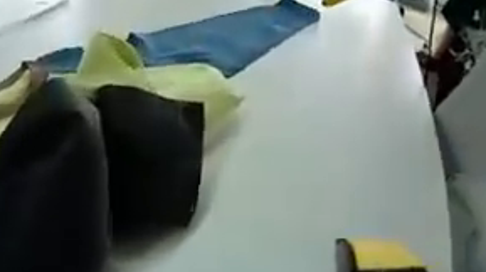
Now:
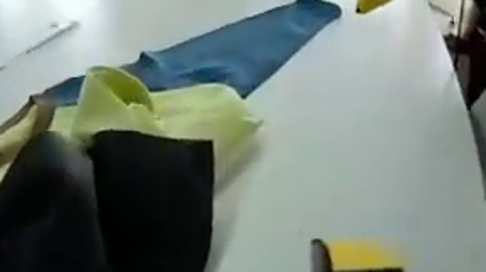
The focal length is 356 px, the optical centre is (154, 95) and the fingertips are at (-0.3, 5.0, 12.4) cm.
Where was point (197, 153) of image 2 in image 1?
[190, 113]
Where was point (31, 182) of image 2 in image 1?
[36, 125]
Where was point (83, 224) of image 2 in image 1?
[87, 165]
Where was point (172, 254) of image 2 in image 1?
[164, 200]
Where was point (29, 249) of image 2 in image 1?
[33, 187]
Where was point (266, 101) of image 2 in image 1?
[246, 83]
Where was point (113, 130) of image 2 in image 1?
[116, 85]
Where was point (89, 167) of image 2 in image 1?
[96, 112]
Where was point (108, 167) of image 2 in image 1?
[110, 117]
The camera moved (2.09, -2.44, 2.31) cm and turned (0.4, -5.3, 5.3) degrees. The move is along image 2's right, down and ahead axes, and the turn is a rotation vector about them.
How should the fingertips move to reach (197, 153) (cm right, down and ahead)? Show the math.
Match in image 1: (190, 113)
Lens distortion: small
With the camera's turn undone = (190, 113) rotated by (-0.4, 5.3, -5.3) degrees = (225, 111)
Parallax in y = 111 - 153 = -42 px
Pixels from centre = 111 - 95 = 16 px
Depth = (focal length · move down - pixels from centre · move ahead) / parallax = (356 · (-2.44) - 16 · 2.31) / (-42) = (-868.64 - 36.96) / (-42) = -905.6 / (-42) = 21.6 cm
Right of the camera = (x - centre x) · depth / focal length = (197 - 154) · 21.6 / 356 = 2.6 cm
Down from the camera = (y - centre y) · depth / focal length = (153 - 95) · 21.6 / 356 = 3.5 cm
Offset = (right, down, depth) - fingertips = (2.6, 3.5, 21.6) - (-0.3, 5.0, 12.4) = (2.9, -1.5, 9.2) cm
Between the fingers? no
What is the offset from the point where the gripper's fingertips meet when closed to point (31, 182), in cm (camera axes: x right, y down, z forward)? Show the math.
Match in image 1: (36, 125)
Lens distortion: too large to triangulate
Depth by eye ≈ 16.8 cm
Right of the camera ≈ -6.2 cm
Down from the camera ≈ 4.4 cm
Offset = (right, down, depth) - fingertips = (-6.2, 4.4, 16.8) - (-0.3, 5.0, 12.4) = (-5.9, -0.6, 4.4) cm
Between the fingers? no
